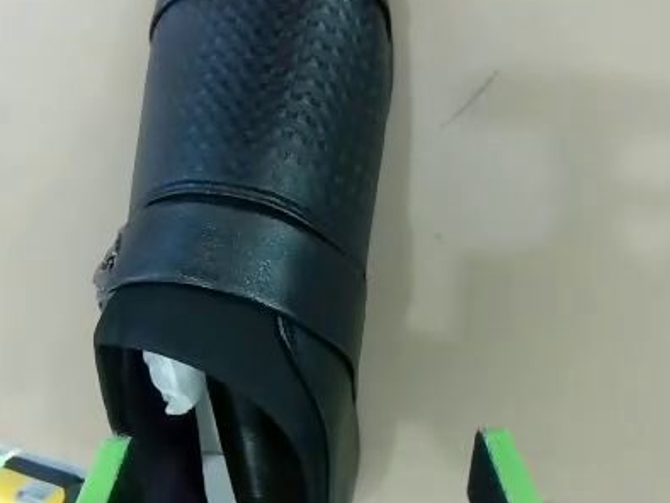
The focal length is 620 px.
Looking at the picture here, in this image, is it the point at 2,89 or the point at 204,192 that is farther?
the point at 2,89

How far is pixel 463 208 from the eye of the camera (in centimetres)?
21.3

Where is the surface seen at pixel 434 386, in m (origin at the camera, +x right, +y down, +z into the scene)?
(0.038, 0.051, 0.229)

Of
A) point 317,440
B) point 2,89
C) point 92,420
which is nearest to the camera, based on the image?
point 317,440

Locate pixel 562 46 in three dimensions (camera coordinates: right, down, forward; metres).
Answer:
(0.078, -0.070, 0.193)

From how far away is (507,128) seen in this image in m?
0.20

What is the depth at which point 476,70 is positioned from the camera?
0.20 meters

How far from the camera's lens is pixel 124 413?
0.16 metres

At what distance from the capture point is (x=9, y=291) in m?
0.27

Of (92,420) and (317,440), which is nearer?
(317,440)

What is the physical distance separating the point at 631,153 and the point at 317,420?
140 mm

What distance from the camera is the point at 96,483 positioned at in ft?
0.37

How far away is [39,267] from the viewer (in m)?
0.26

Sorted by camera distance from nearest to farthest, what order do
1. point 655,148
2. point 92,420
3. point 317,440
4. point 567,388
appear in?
point 317,440 → point 655,148 → point 567,388 → point 92,420

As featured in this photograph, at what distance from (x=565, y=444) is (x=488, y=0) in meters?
0.17

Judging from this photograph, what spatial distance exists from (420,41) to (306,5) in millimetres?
53

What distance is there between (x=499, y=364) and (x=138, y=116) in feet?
0.56

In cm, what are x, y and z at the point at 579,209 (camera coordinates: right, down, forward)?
(8.5, -1.5, 20.3)

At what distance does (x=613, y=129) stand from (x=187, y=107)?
13.9 centimetres

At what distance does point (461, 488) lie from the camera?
0.773 feet

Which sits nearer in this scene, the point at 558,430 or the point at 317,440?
the point at 317,440

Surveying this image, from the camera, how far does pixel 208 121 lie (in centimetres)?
15.9

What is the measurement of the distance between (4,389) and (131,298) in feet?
0.64
